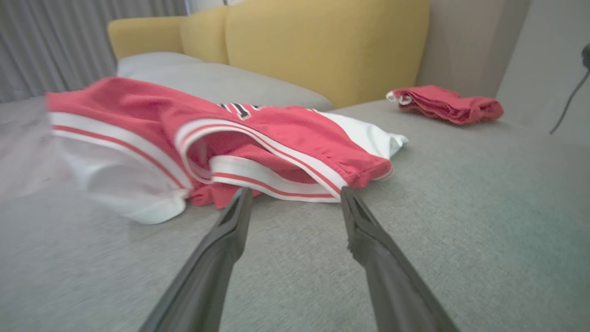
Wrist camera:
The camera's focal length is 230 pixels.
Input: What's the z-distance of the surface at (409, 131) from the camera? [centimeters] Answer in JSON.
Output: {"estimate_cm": 34.4}
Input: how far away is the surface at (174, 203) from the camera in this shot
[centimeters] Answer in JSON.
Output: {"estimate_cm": 19.0}
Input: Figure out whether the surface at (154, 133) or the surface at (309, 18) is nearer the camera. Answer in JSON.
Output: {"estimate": "surface at (154, 133)"}
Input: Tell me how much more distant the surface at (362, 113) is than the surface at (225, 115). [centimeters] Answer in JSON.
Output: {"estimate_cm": 24.3}
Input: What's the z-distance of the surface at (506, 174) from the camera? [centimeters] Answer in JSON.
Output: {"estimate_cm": 25.1}
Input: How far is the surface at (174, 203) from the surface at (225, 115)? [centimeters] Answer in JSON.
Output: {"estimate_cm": 8.6}
